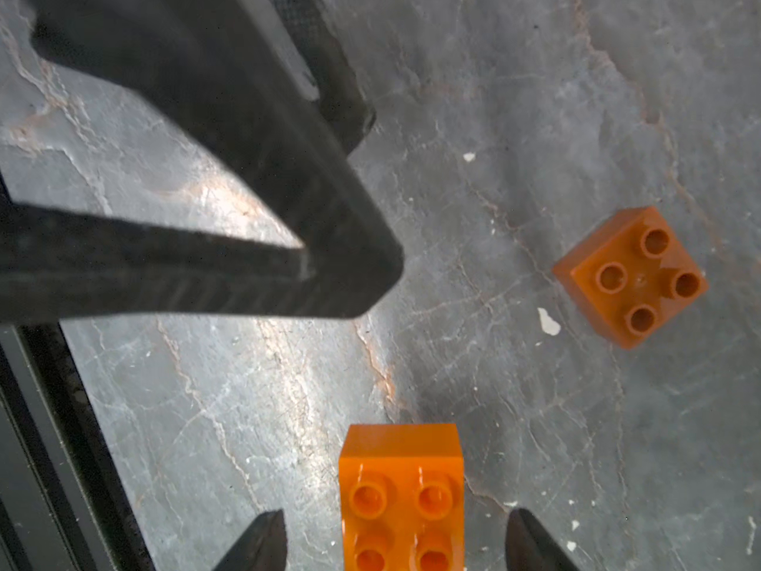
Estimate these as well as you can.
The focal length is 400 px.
> To grab the orange oblong studded plastic brick at (630, 275), do I steer left or right?
right
> What is the forward (approach-axis) distance from the jaw tips to the orange oblong studded plastic brick at (630, 275)? No need to be exact.
~55 mm
> Looking through the gripper camera, what's the vertical distance between the gripper's aim line and the orange oblong studded plastic brick at (630, 275)? No need to be exact.
up: 39 mm
